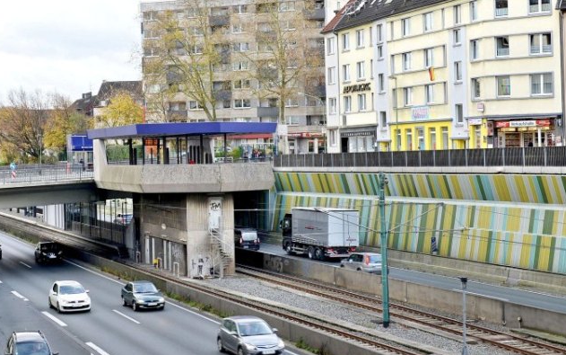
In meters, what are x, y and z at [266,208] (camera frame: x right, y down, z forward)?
(-1.28, 2.48, 72.20)

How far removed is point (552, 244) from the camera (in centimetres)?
4717

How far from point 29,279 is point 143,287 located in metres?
16.3

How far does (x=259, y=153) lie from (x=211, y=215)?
43.0ft

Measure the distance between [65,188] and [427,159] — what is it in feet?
94.2

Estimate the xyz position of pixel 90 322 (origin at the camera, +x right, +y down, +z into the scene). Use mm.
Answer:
(-9293, 6957, 43719)

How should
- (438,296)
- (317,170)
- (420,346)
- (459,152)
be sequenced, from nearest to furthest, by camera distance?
(420,346) < (438,296) < (459,152) < (317,170)

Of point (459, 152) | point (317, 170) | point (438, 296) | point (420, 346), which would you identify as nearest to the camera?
point (420, 346)

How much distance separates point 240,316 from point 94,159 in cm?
3413

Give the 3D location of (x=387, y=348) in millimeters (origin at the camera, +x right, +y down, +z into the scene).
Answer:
(4055, 6596, 35416)

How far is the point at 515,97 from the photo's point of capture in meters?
67.8

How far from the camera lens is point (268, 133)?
2693 inches

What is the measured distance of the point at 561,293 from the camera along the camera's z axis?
45.1m

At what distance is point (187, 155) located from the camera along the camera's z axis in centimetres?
6360

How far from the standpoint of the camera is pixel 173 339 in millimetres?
39261

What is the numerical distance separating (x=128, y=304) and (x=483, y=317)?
18.6 meters

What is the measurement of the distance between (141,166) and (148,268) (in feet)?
26.2

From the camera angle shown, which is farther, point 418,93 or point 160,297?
point 418,93

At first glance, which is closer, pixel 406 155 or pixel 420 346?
pixel 420 346

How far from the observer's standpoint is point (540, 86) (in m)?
67.0

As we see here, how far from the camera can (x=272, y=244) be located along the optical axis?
69.9 metres

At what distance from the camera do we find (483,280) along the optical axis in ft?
164

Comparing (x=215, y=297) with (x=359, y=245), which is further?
(x=359, y=245)
